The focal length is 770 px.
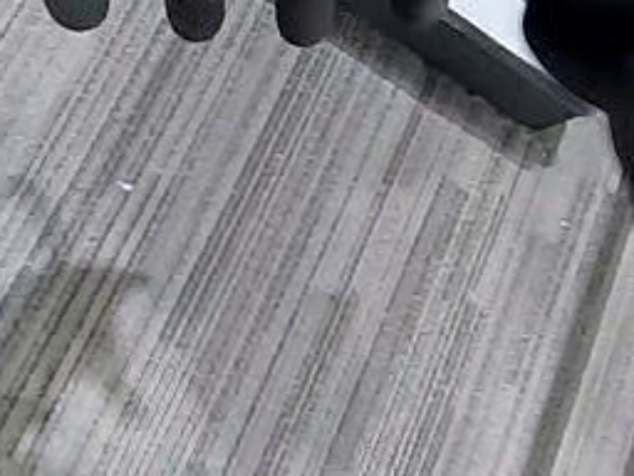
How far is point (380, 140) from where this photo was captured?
0.708 meters

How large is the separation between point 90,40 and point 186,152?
117 mm

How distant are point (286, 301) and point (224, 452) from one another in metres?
0.131

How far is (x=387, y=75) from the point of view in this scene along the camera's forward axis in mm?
718

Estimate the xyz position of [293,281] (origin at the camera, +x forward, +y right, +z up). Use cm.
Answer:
(66.2, -2.0, -3.7)

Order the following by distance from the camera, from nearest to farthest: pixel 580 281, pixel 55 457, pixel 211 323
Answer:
pixel 55 457 < pixel 211 323 < pixel 580 281

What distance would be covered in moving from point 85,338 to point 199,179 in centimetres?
15.5

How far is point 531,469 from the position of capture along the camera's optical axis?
736 millimetres

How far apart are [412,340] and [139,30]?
358 millimetres

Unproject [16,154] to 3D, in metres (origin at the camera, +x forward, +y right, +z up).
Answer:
(0.582, -0.229, 0.063)

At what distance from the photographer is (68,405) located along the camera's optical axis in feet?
1.911

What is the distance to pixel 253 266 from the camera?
0.650 metres

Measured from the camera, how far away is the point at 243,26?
666 millimetres

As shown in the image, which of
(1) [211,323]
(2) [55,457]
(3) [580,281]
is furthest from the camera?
(3) [580,281]

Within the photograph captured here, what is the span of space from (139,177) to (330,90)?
19.2 centimetres

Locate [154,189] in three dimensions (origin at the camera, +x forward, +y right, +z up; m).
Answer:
(0.622, -0.131, 0.039)

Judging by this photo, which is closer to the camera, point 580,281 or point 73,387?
point 73,387

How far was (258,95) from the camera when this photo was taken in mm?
665

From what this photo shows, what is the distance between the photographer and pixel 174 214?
0.626m

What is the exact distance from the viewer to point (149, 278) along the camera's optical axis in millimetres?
614

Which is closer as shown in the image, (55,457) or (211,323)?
(55,457)

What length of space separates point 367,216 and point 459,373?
0.546 ft
